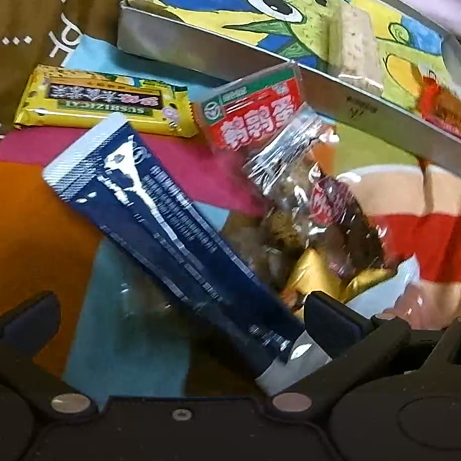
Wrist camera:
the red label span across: 3.7 cm
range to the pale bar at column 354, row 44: 25.8 cm
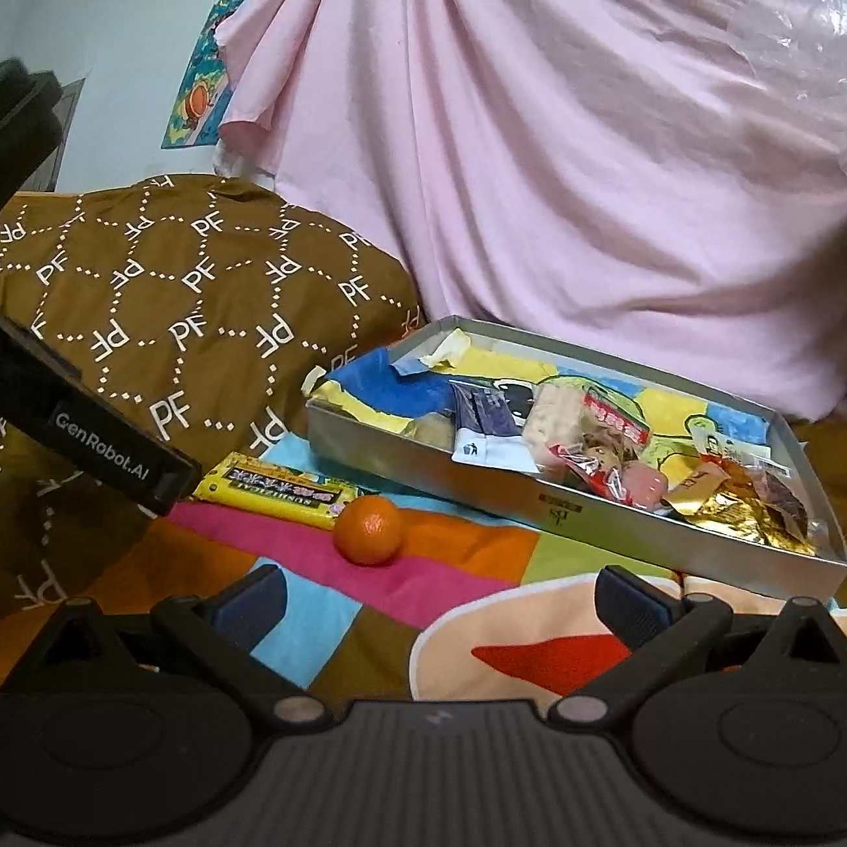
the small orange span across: 3.6 cm
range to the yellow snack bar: 28.0 cm
